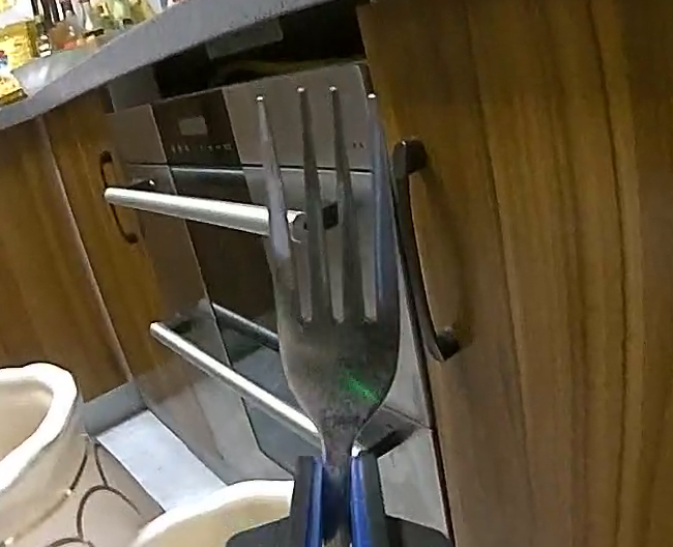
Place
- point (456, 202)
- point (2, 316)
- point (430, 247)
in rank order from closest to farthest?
point (456, 202), point (430, 247), point (2, 316)

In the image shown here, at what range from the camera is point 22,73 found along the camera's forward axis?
4.400ft

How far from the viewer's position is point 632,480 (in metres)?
0.337

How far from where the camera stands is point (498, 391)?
412 mm

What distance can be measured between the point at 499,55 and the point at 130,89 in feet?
2.046

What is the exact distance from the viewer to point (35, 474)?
0.435ft

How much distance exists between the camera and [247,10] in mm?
423

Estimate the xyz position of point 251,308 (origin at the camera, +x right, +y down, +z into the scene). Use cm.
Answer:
(-9.3, 3.7, 69.4)

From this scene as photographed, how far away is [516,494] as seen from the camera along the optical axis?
0.434 metres

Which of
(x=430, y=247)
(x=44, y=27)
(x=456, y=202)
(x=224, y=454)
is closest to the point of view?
(x=456, y=202)

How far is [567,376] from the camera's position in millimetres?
355

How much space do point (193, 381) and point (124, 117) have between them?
0.438m

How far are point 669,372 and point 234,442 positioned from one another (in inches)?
30.68

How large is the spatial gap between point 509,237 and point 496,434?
0.504 ft

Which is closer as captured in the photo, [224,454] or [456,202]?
[456,202]

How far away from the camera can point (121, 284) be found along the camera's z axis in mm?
1151

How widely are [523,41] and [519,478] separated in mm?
293

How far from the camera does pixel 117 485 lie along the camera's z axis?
16.6 cm

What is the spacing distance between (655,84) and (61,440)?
0.861ft

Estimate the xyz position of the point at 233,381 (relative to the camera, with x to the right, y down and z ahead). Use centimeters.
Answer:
(-11.6, 12.1, 70.3)

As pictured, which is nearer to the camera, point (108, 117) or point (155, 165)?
point (155, 165)

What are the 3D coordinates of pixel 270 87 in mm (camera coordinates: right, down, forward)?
(-52, -148, 491)
